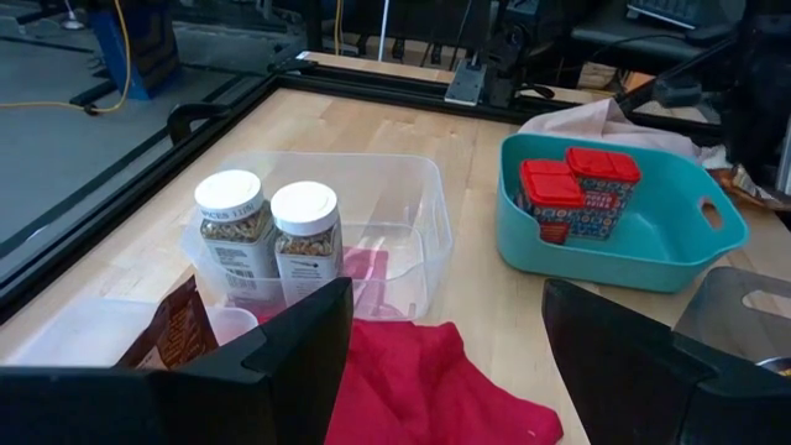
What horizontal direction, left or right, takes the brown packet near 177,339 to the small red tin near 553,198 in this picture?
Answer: right
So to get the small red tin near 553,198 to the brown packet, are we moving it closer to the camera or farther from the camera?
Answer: closer
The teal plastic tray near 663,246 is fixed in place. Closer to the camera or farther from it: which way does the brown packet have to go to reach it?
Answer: farther
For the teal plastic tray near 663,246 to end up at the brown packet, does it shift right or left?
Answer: left
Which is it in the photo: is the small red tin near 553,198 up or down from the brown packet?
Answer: up
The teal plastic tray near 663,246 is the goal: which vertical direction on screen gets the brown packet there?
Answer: up
